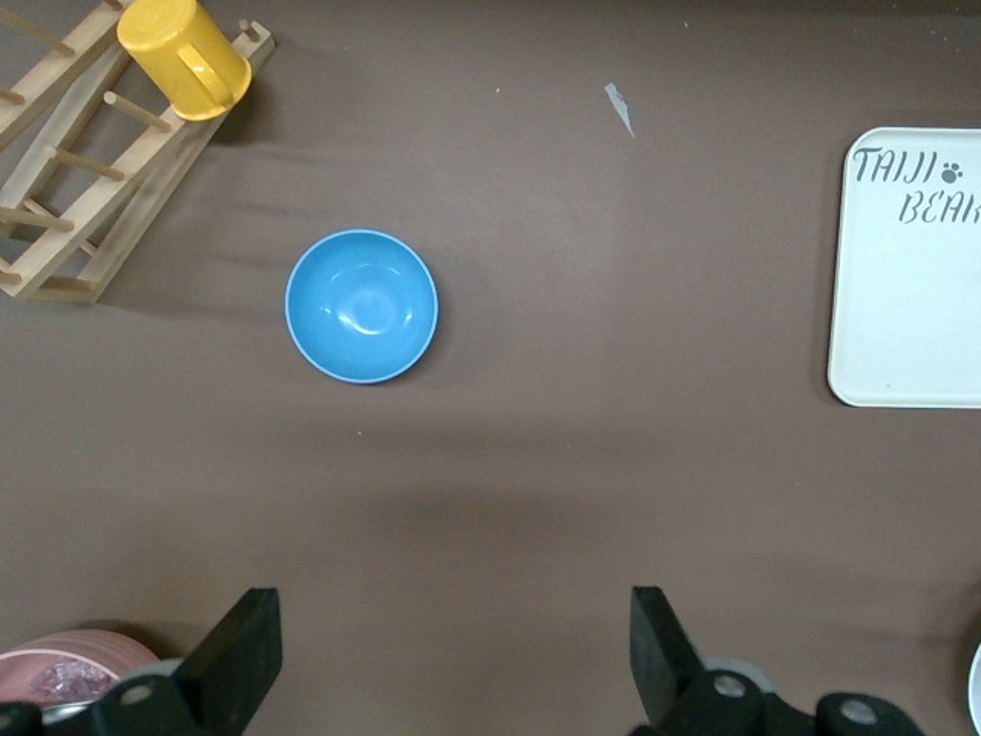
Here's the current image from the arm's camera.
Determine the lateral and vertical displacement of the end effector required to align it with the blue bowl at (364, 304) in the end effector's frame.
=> Left: 0.114 m and up: 0.094 m
